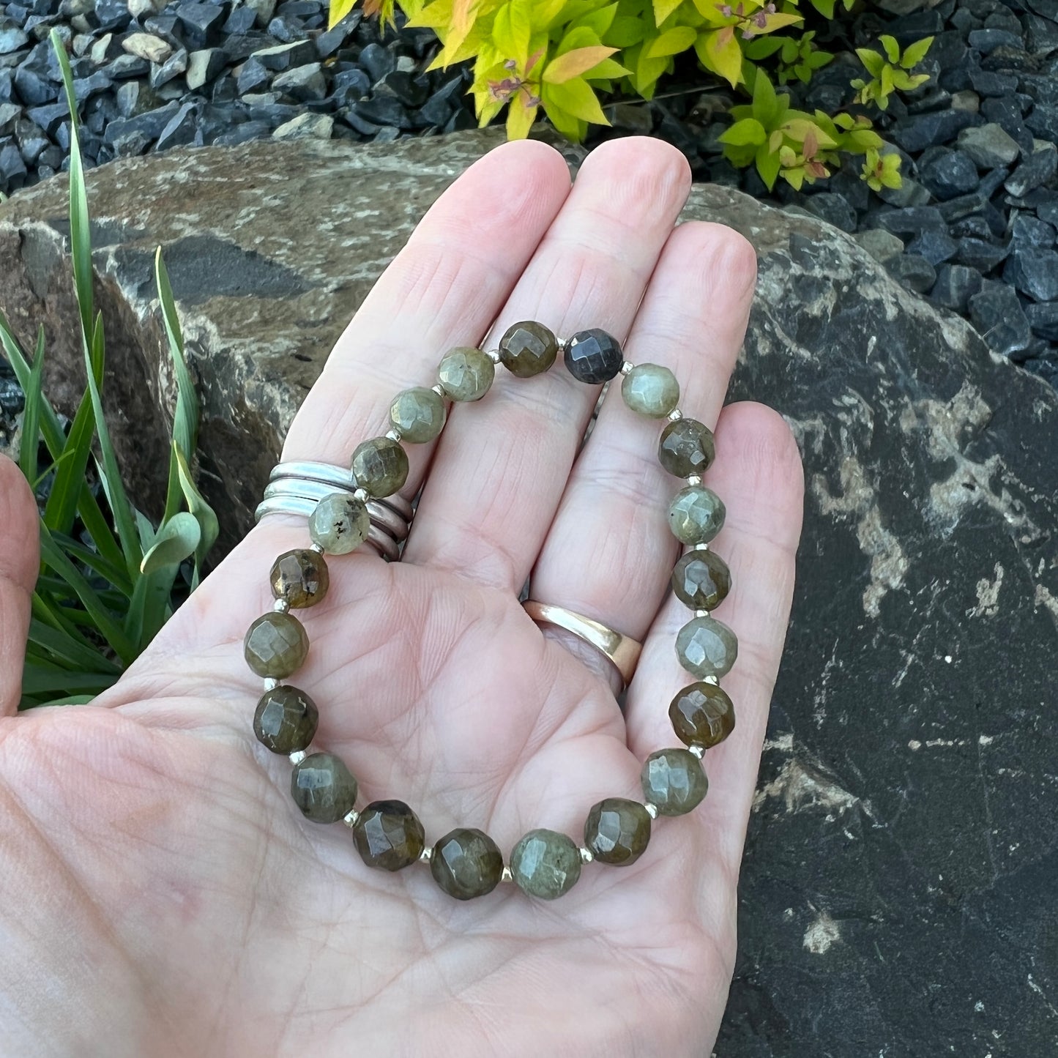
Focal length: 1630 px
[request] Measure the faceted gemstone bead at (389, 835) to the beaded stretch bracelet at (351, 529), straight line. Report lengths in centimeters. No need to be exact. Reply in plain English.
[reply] A straight line from the faceted gemstone bead at (389, 835) to the beaded stretch bracelet at (351, 529) would be 4 cm long.
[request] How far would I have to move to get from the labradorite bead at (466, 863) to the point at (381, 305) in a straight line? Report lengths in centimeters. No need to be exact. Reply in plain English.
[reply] As the crow flies, the labradorite bead at (466, 863) to the point at (381, 305) is 7 cm.
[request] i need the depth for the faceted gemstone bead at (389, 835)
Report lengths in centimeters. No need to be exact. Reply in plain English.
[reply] The distance between the lens and the faceted gemstone bead at (389, 835) is 18 cm.
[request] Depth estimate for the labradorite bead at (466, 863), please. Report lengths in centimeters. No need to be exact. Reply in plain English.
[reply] The labradorite bead at (466, 863) is at a depth of 18 cm.
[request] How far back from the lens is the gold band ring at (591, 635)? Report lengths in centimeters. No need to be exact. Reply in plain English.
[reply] The distance from the camera to the gold band ring at (591, 635) is 20 cm.
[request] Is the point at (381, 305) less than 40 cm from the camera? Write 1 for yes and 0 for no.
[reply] 1
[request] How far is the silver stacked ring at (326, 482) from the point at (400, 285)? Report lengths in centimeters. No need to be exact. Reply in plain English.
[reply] The silver stacked ring at (326, 482) and the point at (400, 285) sit about 3 cm from each other.
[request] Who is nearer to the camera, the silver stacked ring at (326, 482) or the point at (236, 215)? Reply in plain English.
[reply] Comparing how far the silver stacked ring at (326, 482) and the point at (236, 215) are from the camera, the nearer is the silver stacked ring at (326, 482).
